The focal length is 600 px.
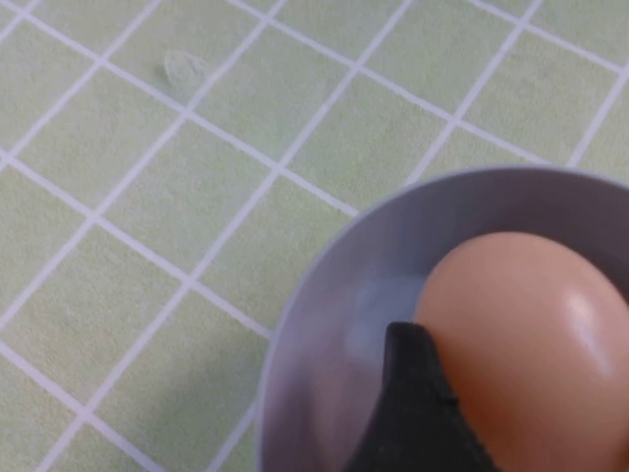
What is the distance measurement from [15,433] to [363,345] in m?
0.11

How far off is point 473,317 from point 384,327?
0.07 meters

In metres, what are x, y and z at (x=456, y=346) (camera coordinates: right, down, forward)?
(0.026, 0.020, 0.113)

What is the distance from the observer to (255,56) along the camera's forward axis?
0.23m

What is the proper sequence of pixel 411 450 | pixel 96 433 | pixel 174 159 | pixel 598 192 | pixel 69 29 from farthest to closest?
pixel 69 29
pixel 174 159
pixel 96 433
pixel 598 192
pixel 411 450

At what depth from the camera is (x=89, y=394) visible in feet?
0.60

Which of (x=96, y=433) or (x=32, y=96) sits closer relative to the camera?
(x=96, y=433)

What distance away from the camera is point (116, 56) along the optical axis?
231 millimetres

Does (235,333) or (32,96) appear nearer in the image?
(235,333)

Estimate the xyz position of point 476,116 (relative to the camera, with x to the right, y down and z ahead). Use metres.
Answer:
(0.056, -0.044, 0.212)

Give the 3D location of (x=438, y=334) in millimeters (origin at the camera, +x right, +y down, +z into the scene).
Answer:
(24, 18, 116)

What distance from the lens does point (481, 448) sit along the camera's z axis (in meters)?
0.07

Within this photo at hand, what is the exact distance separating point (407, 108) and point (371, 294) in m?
0.08

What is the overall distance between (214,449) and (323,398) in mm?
37

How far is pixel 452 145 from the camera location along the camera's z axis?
0.21m

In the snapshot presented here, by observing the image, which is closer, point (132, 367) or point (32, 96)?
point (132, 367)

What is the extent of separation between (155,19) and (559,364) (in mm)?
201

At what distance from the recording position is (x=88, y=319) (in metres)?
0.19

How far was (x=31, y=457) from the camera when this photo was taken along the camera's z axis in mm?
178

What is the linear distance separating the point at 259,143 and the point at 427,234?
0.253 feet

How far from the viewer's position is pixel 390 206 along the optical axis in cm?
15.1

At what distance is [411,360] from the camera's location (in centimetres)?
9.6

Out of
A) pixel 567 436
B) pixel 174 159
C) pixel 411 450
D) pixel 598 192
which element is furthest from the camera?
pixel 174 159
